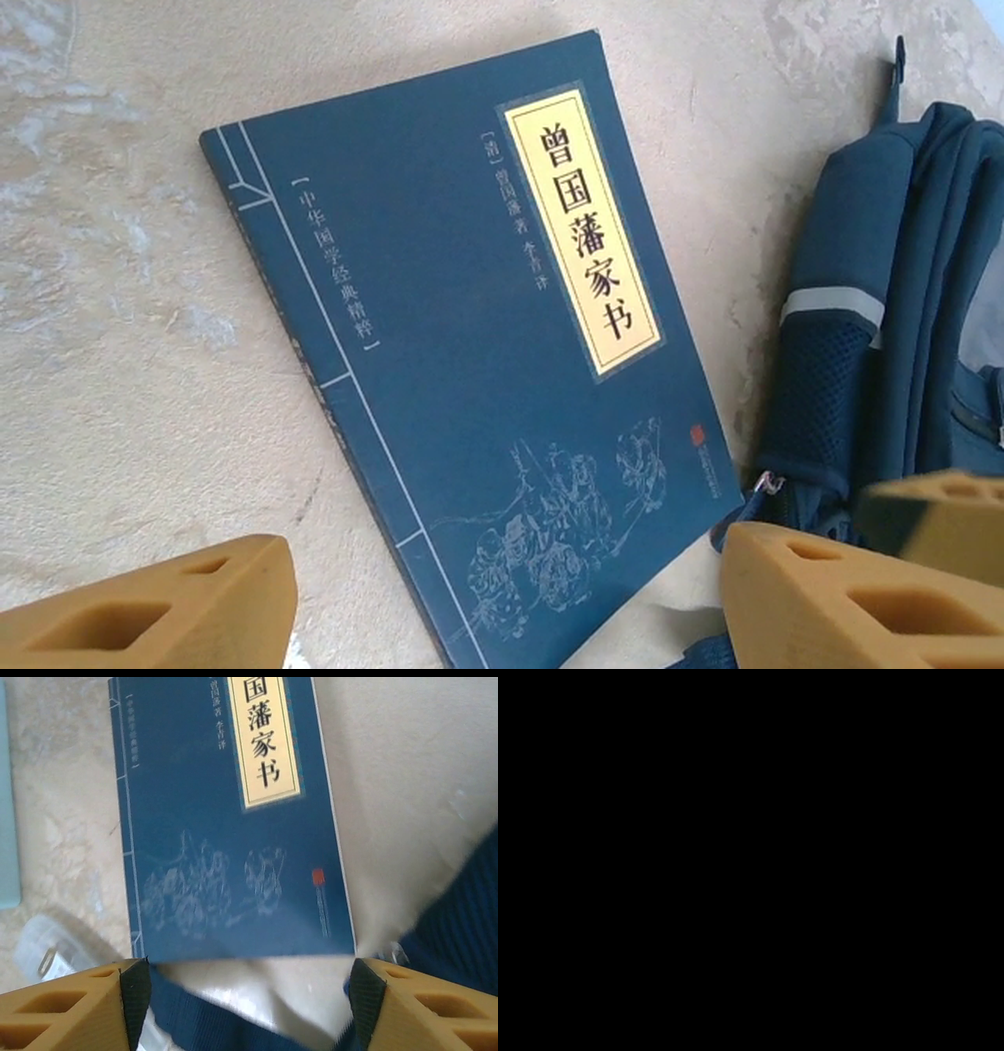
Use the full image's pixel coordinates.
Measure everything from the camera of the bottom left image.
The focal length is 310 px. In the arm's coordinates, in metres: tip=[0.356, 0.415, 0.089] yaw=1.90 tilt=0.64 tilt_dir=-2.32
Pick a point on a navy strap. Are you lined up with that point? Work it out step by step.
Navy strap: at (201, 1020)
Going straight down, the gripper lands at: (289, 943)
Error right in the image ≈ -0.037 m
Error up in the image ≈ -0.033 m
Image right, in the arm's axes = (cos(yaw), sin(yaw)) = (cos(1.90), sin(1.90)) = (-0.323, 0.946)
Image up, in the arm's axes = (-sin(yaw), cos(yaw)) = (-0.946, -0.323)
Move = error right × image right + error up × image up = -0.037 × (-0.323, 0.946) + (-0.033) × (-0.946, -0.323) = (0.043, -0.024) m
Target = tip + move = (0.356, 0.415) + (0.043, -0.024) = (0.399, 0.391) m
Length of the move = √(0.043² + (-0.024)²) = 0.049 m
Lined up (within 0.02 m)? 0.049 ≥ 0.02, so no
